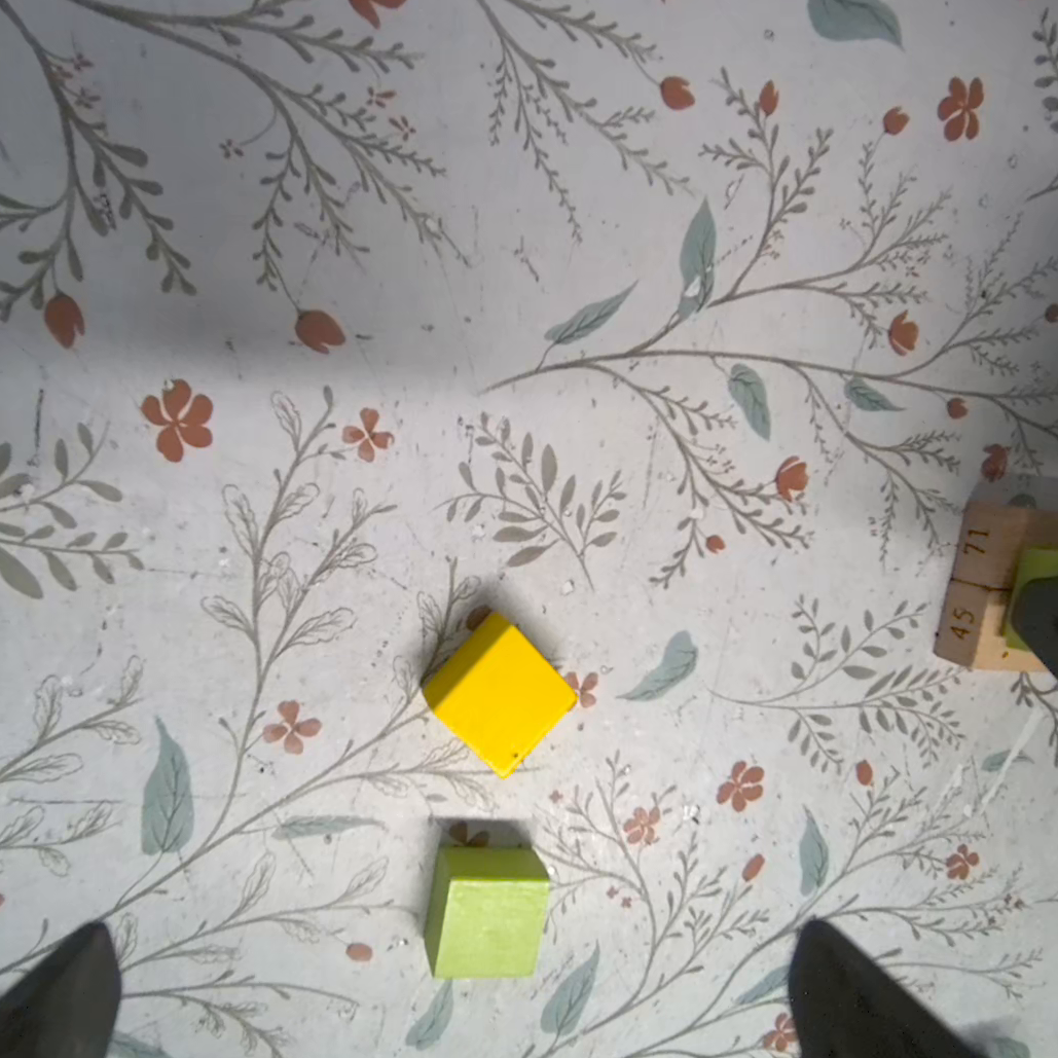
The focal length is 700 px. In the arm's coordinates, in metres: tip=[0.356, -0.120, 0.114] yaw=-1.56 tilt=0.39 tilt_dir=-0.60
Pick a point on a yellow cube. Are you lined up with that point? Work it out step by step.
Yellow cube: at (500, 692)
Going straight down, the gripper lands at: (361, 708)
Error right in the picture ≈ 0.035 m
Error up in the picture ≈ 0.006 m
Picture right, in the arm's axes = (cos(yaw), sin(yaw)) = (cos(-1.56), sin(-1.56)) = (0.011, -1.000)
Picture up, in the arm's axes = (-sin(yaw), cos(yaw)) = (1.000, 0.011)
Move = error right × picture right + error up × picture up = 0.035 × (0.011, -1.000) + 0.006 × (1.000, 0.011) = (0.006, -0.035) m
Goal = tip + move = (0.356, -0.120) + (0.006, -0.035) = (0.362, -0.155) m
Length of the move = √(0.006² + (-0.035)²) = 0.036 m
Lined up (within 0.02 m)? 0.036 ≥ 0.02, so no
